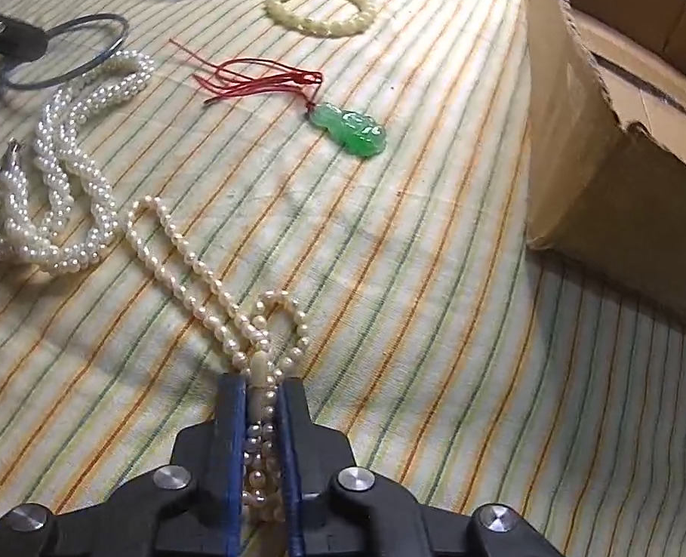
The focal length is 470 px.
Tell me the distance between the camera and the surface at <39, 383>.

Somewhere near 112 millimeters.

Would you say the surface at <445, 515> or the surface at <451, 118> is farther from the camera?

The surface at <451, 118> is further away.

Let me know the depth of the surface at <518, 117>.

Roughly 193 millimeters.

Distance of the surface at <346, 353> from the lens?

It's roughly 132 millimeters from the lens.

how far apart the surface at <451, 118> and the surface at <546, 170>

Estimated: 55 millimeters.

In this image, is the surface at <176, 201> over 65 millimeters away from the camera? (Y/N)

Y.

